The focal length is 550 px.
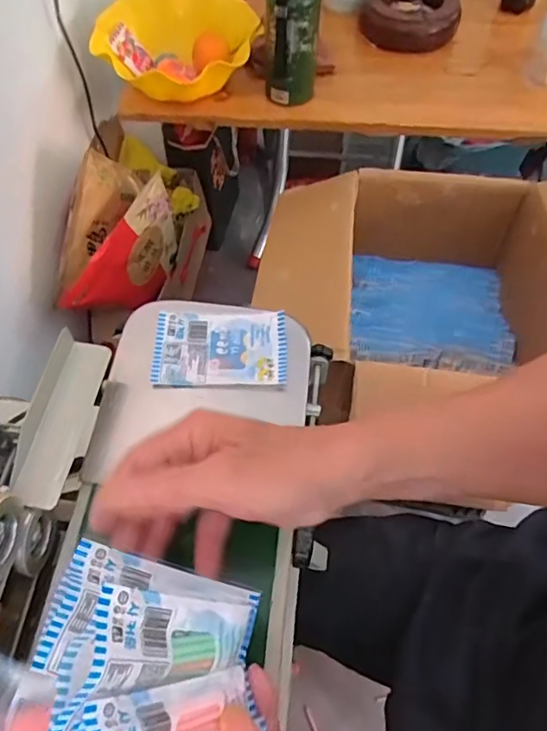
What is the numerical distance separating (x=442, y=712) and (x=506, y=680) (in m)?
0.053

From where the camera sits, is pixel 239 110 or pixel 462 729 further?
pixel 239 110

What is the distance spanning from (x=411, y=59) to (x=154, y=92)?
0.480 metres

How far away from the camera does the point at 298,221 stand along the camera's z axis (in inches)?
29.89

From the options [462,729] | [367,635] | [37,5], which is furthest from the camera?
[37,5]

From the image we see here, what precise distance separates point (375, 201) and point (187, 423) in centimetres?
66.0

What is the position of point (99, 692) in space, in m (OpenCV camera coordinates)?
(-0.068, 0.128, 0.212)

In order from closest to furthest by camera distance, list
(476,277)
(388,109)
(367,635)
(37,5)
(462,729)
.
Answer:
1. (462,729)
2. (367,635)
3. (37,5)
4. (388,109)
5. (476,277)

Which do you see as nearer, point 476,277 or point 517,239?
point 517,239

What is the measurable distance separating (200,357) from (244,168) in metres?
1.344

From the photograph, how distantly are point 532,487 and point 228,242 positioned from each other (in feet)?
3.889

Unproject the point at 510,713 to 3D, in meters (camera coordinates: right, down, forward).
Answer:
(0.169, 0.249, 0.402)

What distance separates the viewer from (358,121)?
0.877 m

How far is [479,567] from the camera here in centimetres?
46.4

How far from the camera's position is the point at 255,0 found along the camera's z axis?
1072 millimetres

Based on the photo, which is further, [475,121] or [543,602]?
[475,121]

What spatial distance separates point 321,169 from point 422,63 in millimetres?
697

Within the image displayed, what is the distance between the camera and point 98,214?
0.832 meters

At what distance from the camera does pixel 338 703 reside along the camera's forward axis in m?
0.838

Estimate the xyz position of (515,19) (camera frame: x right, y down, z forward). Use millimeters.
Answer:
(458, -657, 1068)

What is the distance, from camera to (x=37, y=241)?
32.92 inches

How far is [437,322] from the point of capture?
0.861 metres

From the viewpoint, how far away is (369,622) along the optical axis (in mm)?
532
